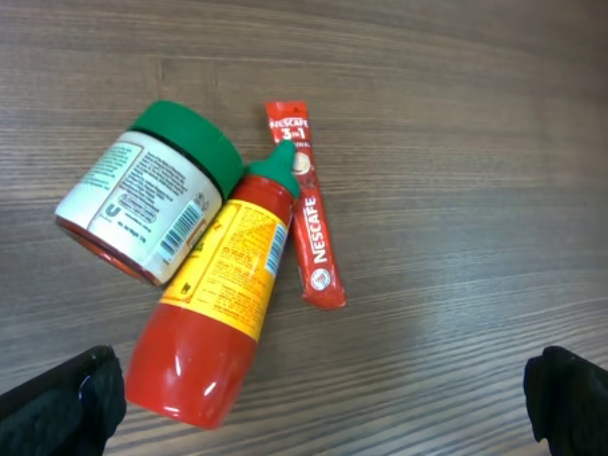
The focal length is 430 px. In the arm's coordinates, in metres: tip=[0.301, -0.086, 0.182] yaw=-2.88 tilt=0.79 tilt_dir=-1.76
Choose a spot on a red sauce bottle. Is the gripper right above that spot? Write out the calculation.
Red sauce bottle: at (191, 360)
Where the gripper would land: (218, 342)
Gap right in the image ~ -0.013 m
Gap up in the image ~ -0.008 m
Image right, in the arm's axes = (cos(yaw), sin(yaw)) = (cos(-2.88), sin(-2.88)) = (-0.966, -0.259)
Image up, in the arm's axes = (-sin(yaw), cos(yaw)) = (0.259, -0.966)
Move = gap right * image right + gap up * image up = -0.013 * (-0.966, -0.259) + (-0.008) * (0.259, -0.966) = (0.010, 0.011) m
Target = tip + move = (0.301, -0.086) + (0.010, 0.011) = (0.311, -0.075) m
Distance to move = sqrt(0.010**2 + 0.011**2) = 0.015 m
Lined up (within 0.02 m)? 0.015 < 0.02, so yes
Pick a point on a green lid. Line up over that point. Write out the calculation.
Green lid: at (167, 119)
Where the gripper would land: (218, 342)
Gap right in the image ~ -0.035 m
Gap up in the image ~ 0.112 m
Image right, in the arm's axes = (cos(yaw), sin(yaw)) = (cos(-2.88), sin(-2.88)) = (-0.966, -0.259)
Image up, in the arm's axes = (-sin(yaw), cos(yaw)) = (0.259, -0.966)
Move = gap right * image right + gap up * image up = -0.035 * (-0.966, -0.259) + 0.112 * (0.259, -0.966) = (0.063, -0.099) m
Target = tip + move = (0.301, -0.086) + (0.063, -0.099) = (0.364, -0.185) m
Distance to move = sqrt(0.063**2 + (-0.099)**2) = 0.117 m
Lined up before moving (within 0.02 m)? 0.117 >= 0.02, so no
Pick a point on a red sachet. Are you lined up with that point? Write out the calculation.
Red sachet: at (286, 112)
Where the gripper would land: (218, 342)
Gap right in the image ~ 0.047 m
Gap up in the image ~ 0.158 m
Image right, in the arm's axes = (cos(yaw), sin(yaw)) = (cos(-2.88), sin(-2.88)) = (-0.966, -0.259)
Image up, in the arm's axes = (-sin(yaw), cos(yaw)) = (0.259, -0.966)
Move = gap right * image right + gap up * image up = 0.047 * (-0.966, -0.259) + 0.158 * (0.259, -0.966) = (-0.004, -0.165) m
Target = tip + move = (0.301, -0.086) + (-0.004, -0.165) = (0.297, -0.251) m
Distance to move = sqrt((-0.004)**2 + (-0.165)**2) = 0.165 m
Lined up (within 0.02 m)? 0.165 >= 0.02, so no
